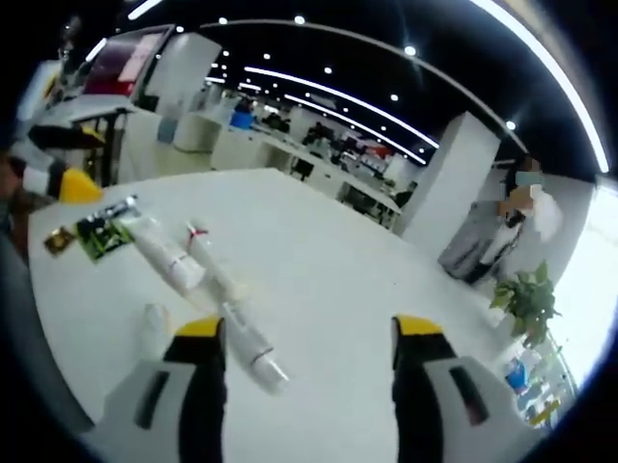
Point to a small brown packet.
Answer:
(59, 240)

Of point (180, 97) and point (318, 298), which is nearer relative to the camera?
point (318, 298)

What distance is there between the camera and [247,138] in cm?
252.6

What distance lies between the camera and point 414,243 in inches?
96.80

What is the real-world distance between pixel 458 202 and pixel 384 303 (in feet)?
8.278

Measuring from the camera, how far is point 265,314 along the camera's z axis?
10.47 inches

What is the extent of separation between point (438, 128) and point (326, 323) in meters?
4.737

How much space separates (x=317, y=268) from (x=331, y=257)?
84 mm

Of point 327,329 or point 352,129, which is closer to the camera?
point 327,329

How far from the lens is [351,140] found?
481.0cm

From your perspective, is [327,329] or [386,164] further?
[386,164]

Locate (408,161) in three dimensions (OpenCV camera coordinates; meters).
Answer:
(2.583, -1.792, 4.586)

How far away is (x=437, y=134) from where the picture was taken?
11.733 feet

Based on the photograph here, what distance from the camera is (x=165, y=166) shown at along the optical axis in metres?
2.191

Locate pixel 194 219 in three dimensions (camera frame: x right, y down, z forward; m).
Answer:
(-0.241, -0.023, 0.377)

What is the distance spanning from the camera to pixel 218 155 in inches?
107.75

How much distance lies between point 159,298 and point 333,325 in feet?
0.865

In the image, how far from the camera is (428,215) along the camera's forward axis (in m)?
2.312
